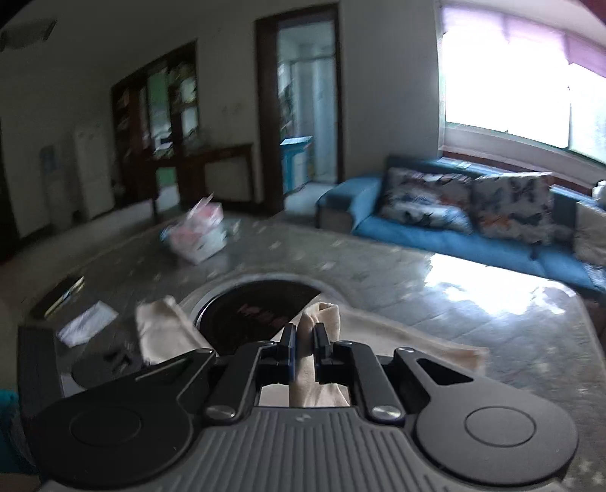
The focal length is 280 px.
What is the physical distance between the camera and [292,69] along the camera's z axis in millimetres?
3391

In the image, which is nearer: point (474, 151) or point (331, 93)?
point (474, 151)

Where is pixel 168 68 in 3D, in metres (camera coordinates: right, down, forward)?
(-1.542, -2.238, 2.406)

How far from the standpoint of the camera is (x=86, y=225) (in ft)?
9.513

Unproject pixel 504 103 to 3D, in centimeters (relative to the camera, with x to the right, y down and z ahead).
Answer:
(184.6, -146.0, 177.2)

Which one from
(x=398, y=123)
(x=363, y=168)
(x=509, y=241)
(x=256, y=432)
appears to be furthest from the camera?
(x=363, y=168)

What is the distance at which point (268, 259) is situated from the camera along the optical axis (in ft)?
1.976

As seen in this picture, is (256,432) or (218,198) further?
(218,198)

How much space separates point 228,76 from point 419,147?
6.009ft

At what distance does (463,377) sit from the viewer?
6.8 cm

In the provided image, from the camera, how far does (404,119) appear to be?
177.1 centimetres

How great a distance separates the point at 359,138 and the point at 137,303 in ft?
6.530

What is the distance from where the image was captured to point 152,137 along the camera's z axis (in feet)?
10.971

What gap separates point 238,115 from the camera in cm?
233.3

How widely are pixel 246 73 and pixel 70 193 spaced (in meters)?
2.976

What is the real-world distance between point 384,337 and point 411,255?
28.0 centimetres

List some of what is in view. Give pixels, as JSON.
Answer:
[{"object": "cream garment", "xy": [322, 314]}]

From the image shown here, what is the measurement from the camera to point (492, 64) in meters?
1.635
